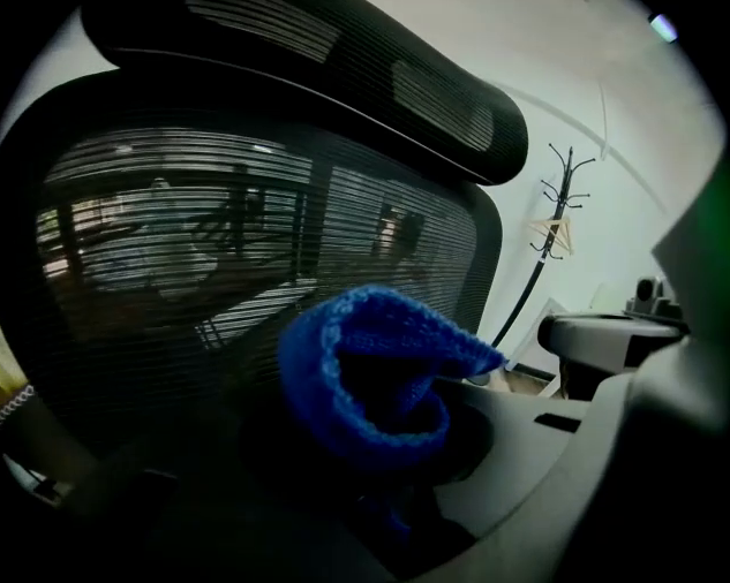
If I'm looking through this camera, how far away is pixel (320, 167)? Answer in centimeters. roughly 9.0 centimeters
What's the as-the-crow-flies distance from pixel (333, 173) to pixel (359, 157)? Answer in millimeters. roughly 24 millimeters
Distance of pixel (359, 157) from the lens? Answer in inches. roughly 4.0 inches
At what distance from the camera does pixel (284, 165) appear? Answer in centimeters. roughly 7.8 centimeters
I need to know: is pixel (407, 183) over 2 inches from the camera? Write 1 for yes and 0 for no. 1
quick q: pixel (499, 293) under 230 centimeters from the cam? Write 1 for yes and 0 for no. 1
